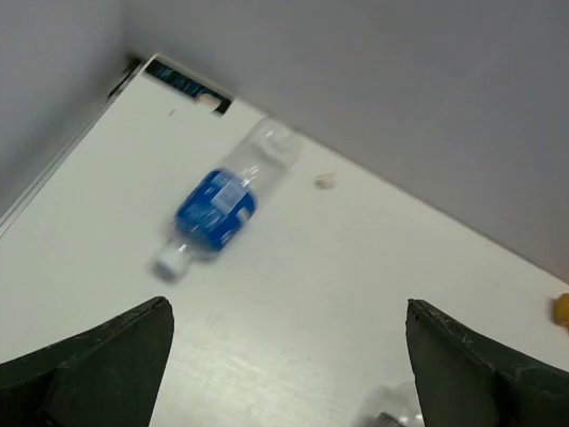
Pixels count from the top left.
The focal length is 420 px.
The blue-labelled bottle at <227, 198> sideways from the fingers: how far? 0.072 meters to the left
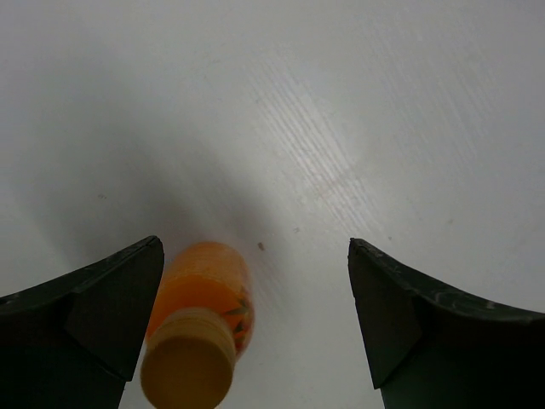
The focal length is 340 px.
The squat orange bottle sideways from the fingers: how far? 0.023 meters to the left
